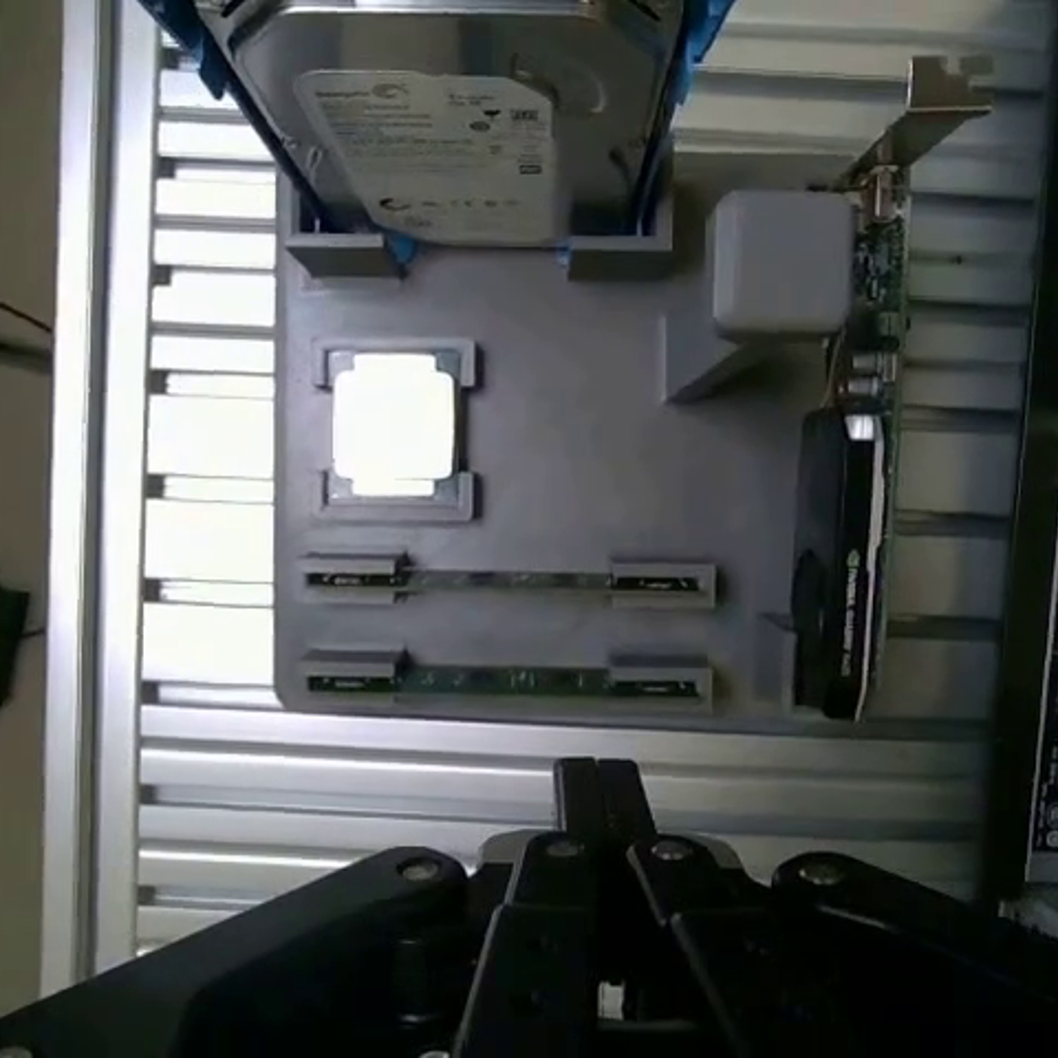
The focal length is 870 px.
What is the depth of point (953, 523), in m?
0.328
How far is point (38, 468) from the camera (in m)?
1.209
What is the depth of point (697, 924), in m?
0.089
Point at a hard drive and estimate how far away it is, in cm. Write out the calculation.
Pixel: (466, 122)
Opposite edges: (270, 123), (666, 123)
Apparent size = 666 - 270 = 396 px
Actual size ≈ 10.0 cm
Distance = focal length * actual size / apparent size = 870 * 10.0 / 396 = 22.0 cm
